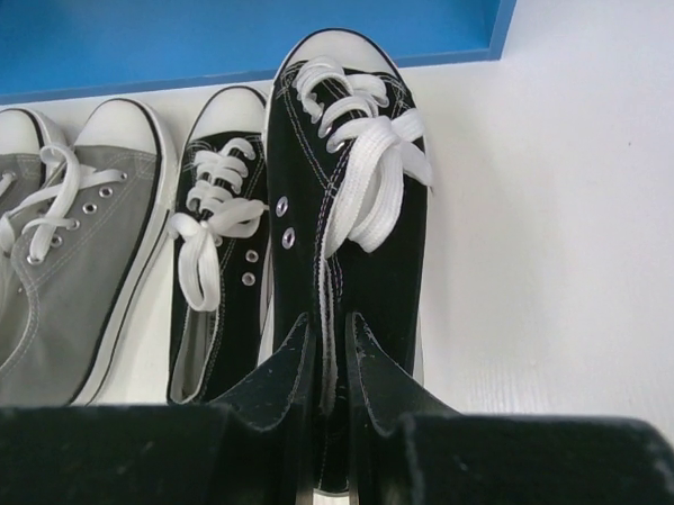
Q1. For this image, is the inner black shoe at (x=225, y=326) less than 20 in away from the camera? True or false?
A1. True.

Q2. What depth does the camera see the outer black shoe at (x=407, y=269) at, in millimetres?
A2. I'd say 162 mm.

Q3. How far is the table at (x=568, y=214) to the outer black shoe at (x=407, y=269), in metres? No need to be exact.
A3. roughly 0.22 m

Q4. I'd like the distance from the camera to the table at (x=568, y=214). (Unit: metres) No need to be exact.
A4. Roughly 0.32 m.

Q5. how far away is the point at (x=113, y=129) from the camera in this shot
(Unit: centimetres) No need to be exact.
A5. It's about 35 cm away.

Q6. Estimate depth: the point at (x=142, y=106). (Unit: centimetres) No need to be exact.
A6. It's about 36 cm away.

